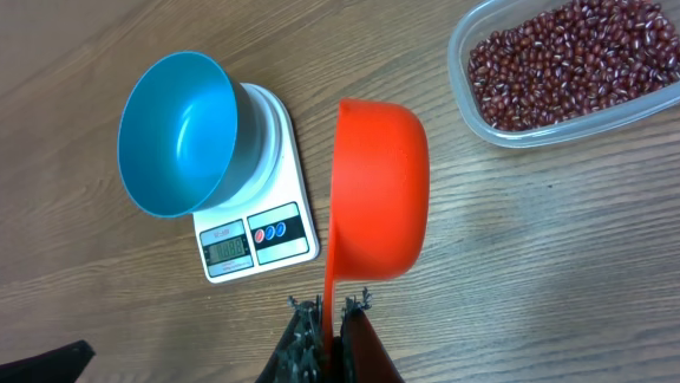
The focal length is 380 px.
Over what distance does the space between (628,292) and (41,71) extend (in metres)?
0.911

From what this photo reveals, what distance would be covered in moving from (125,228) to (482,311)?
0.484m

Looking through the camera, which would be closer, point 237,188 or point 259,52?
point 237,188

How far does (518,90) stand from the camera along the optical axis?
299 mm

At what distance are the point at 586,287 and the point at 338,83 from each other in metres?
0.300

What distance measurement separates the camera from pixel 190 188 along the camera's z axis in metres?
0.431

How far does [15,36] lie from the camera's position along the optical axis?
619 millimetres

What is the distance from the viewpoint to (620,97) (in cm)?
26.8

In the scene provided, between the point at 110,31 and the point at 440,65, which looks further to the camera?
the point at 110,31

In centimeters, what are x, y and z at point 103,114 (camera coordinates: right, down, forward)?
(-37.4, -12.3, 59.9)

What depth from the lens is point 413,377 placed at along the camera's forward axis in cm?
35.5

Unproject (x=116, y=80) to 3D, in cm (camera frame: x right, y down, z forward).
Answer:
(-35.0, -17.3, 59.2)

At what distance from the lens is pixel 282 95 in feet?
1.476

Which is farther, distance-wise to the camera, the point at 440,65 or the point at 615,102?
the point at 440,65

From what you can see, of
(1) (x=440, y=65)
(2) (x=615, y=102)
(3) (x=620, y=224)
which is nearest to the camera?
(2) (x=615, y=102)

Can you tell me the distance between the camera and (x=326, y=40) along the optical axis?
43.1cm

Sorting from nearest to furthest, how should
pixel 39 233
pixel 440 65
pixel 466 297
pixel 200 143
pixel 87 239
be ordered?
pixel 466 297, pixel 440 65, pixel 200 143, pixel 87 239, pixel 39 233

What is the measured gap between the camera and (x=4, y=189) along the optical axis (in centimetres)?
70.9

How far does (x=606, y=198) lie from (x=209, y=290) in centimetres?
42.3

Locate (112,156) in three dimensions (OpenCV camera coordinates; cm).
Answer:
(-34.6, -5.3, 57.8)

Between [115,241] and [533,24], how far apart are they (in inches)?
22.93

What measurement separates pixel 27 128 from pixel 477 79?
0.788 metres

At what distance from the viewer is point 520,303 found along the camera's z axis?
32.2cm
